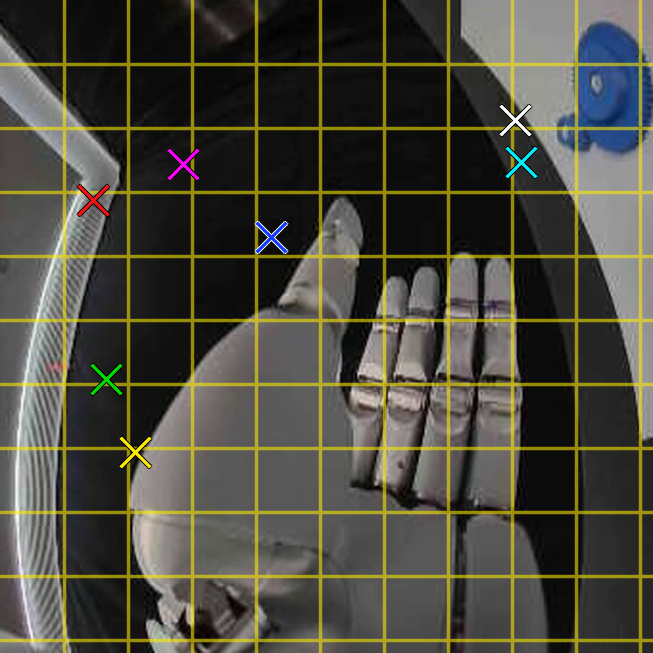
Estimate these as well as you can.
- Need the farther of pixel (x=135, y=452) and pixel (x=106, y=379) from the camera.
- Pixel (x=106, y=379)
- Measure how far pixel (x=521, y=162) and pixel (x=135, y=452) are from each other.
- Approximately 1161 mm
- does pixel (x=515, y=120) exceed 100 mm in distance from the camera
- Yes
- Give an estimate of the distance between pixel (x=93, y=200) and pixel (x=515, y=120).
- Approximately 2018 mm
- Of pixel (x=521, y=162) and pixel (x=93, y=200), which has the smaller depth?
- Pixel (x=521, y=162)
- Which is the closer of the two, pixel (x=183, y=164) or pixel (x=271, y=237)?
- Pixel (x=271, y=237)
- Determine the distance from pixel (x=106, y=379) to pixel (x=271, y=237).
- Approximately 899 mm
